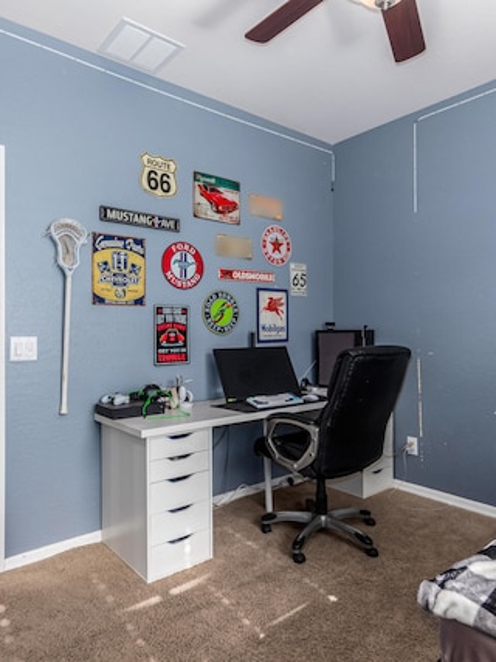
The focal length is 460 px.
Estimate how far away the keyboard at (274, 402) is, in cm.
279.3
